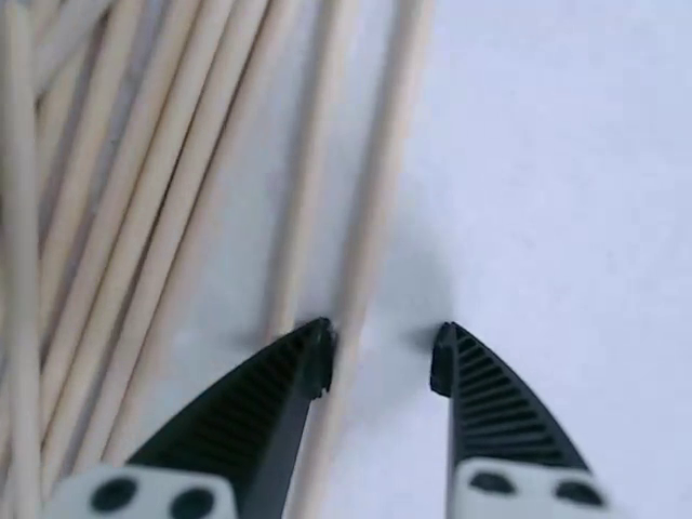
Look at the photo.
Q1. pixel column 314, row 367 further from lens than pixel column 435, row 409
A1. nope

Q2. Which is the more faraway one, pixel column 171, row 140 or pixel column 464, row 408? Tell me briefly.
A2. Looks like pixel column 171, row 140.

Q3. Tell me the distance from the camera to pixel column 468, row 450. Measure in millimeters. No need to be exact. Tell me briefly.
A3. It's 84 millimetres away.

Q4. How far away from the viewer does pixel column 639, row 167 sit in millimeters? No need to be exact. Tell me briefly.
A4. 130 millimetres or so.

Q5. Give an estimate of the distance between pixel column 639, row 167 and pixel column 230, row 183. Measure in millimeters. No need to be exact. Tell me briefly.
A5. Roughly 107 millimetres in a straight line.

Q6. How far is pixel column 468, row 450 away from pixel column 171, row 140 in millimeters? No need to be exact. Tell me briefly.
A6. My estimate is 92 millimetres.

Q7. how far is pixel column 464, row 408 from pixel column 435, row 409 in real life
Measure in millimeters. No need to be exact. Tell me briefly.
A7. It's about 60 millimetres.

